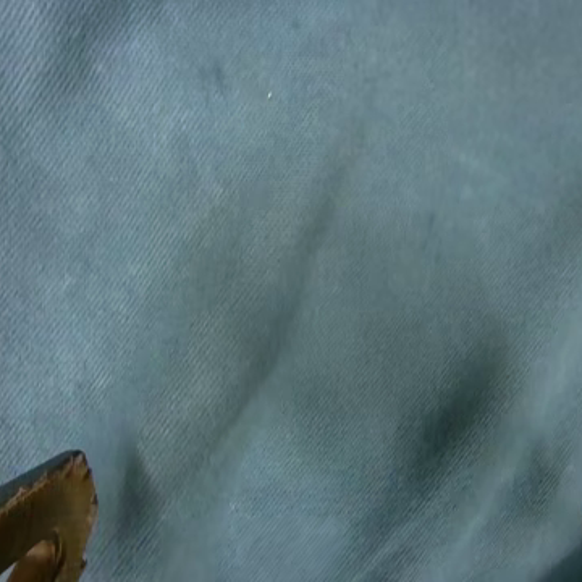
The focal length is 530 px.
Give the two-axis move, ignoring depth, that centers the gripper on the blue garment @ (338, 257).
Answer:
0.0 inches to the left, then 0.6 inches up
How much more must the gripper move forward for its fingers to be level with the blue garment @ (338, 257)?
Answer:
approx. 2.6 inches
